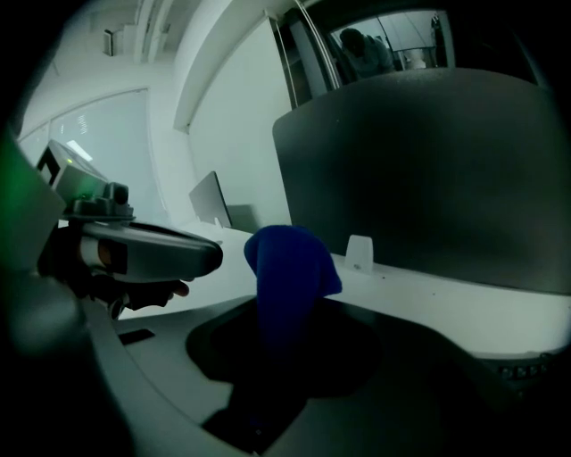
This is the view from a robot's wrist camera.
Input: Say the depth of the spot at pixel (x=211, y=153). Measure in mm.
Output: 805
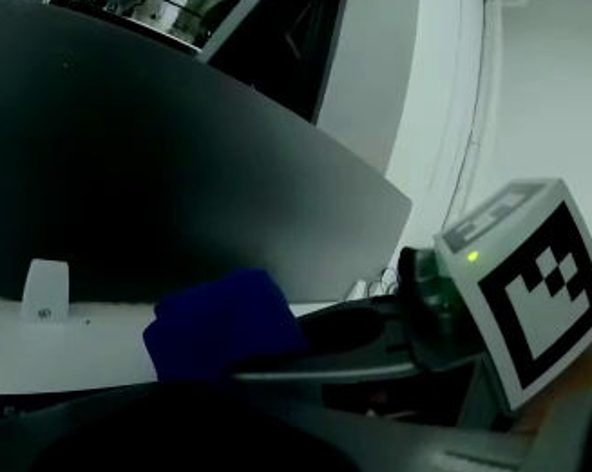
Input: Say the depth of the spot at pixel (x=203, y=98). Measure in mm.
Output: 221
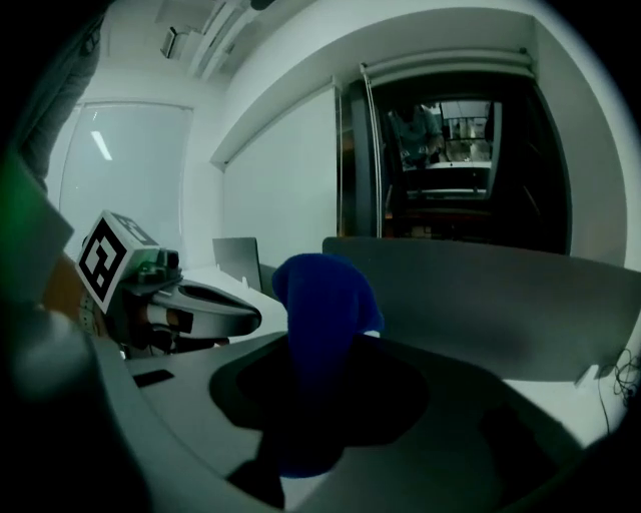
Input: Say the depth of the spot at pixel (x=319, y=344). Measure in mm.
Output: 75
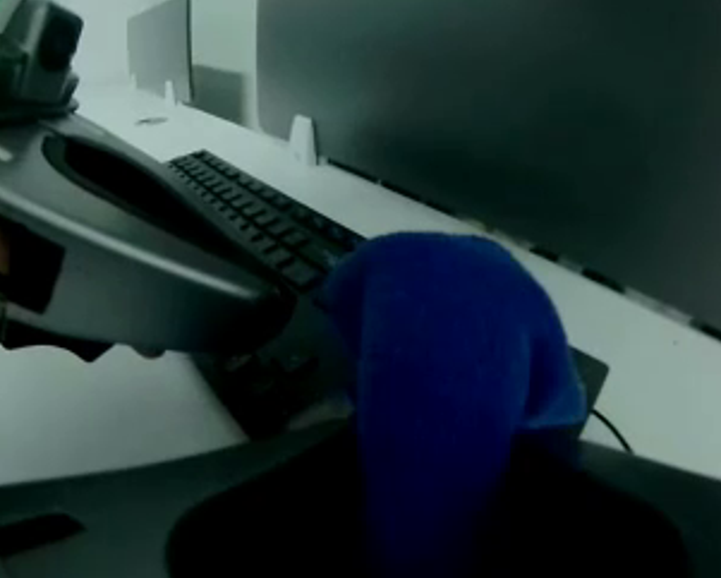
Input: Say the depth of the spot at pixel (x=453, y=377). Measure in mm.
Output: 78
